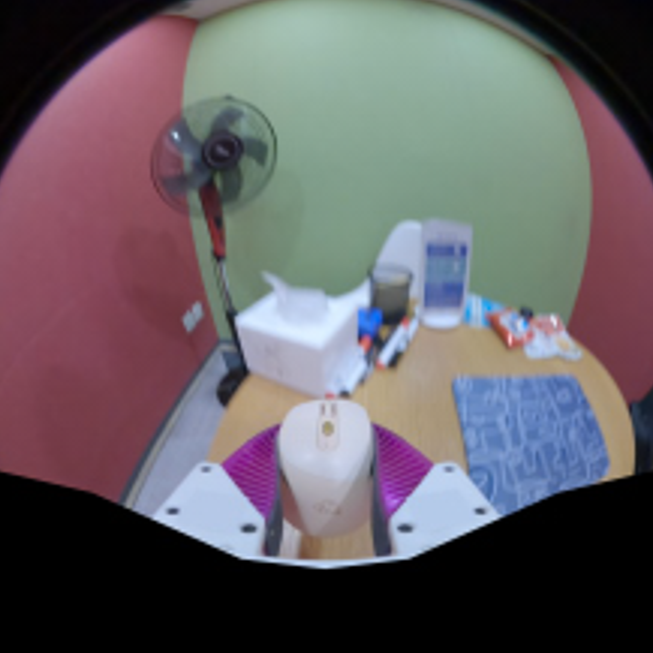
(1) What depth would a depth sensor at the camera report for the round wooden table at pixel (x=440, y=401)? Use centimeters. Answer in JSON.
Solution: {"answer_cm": 34.0}
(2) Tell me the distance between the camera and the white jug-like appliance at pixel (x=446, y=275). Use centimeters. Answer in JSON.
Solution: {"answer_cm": 45.6}
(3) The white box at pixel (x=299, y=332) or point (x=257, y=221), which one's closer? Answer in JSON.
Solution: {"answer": "white box at pixel (x=299, y=332)"}
